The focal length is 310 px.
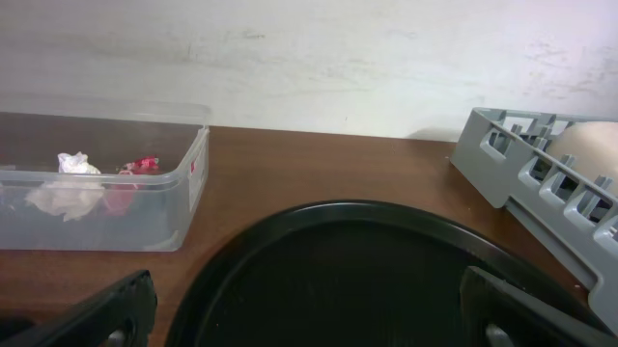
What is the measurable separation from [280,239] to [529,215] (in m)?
0.332

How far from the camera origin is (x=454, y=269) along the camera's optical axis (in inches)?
13.27

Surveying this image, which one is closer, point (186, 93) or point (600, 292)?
point (600, 292)

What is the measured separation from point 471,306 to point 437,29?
57.5 centimetres

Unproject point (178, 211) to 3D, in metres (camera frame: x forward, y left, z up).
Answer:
(0.300, 0.126, -0.036)

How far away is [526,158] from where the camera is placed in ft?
1.367

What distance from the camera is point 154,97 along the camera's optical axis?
0.571 m

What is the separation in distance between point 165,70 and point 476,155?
54.9cm

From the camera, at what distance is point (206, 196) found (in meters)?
0.414

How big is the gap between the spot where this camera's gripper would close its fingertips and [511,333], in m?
0.054

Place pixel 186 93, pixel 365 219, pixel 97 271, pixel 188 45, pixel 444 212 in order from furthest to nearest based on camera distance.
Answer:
pixel 186 93, pixel 188 45, pixel 444 212, pixel 365 219, pixel 97 271

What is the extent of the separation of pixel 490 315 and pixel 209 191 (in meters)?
0.389

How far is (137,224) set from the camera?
28.7cm

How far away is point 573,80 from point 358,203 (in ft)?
1.833

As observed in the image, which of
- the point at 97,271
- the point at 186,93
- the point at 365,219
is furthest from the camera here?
the point at 186,93

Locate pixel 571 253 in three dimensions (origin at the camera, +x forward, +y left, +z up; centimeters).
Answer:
(35.3, -29.9, -9.0)

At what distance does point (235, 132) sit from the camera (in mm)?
596

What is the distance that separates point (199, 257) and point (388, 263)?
0.199 metres

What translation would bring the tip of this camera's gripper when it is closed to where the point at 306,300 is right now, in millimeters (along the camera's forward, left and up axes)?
(191, 2, -81)

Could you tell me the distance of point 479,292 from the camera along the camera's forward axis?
3.34 inches

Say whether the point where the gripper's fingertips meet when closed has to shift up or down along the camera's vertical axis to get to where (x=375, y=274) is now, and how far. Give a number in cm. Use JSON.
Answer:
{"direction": "down", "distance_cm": 6.9}

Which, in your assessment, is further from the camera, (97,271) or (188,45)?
(188,45)

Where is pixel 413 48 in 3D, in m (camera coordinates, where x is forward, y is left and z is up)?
(0.562, -0.188, 0.227)

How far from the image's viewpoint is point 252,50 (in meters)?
0.542

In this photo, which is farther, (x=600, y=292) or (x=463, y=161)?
(x=463, y=161)

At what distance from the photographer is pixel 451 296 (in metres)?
0.306

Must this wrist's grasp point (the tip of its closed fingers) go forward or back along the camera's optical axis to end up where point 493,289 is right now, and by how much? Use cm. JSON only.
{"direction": "back", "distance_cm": 1.7}
